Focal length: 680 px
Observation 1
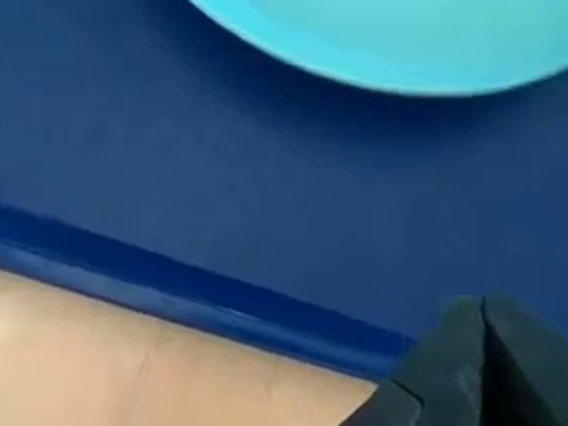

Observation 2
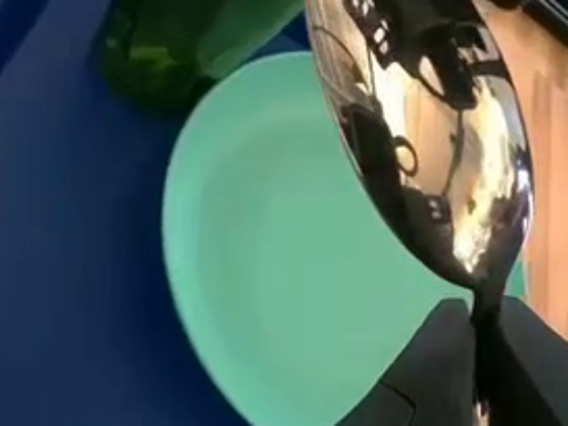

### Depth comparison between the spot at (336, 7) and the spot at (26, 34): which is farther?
the spot at (26, 34)

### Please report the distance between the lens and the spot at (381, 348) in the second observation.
approx. 38.6 centimetres

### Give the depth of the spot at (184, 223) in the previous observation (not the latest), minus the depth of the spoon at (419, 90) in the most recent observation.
17.4 centimetres

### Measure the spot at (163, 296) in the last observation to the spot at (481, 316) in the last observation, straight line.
approx. 26.8 centimetres

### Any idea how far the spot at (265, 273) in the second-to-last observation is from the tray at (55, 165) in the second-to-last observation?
approx. 8.4 centimetres

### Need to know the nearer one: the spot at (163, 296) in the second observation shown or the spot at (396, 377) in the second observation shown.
the spot at (396, 377) in the second observation shown

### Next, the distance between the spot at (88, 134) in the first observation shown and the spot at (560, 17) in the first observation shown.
approx. 19.5 centimetres

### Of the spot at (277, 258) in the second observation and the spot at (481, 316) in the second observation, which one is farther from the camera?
the spot at (277, 258) in the second observation

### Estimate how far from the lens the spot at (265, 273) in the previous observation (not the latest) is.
approx. 25.8 centimetres

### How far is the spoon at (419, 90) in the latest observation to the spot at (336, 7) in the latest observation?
approx. 1.6 centimetres

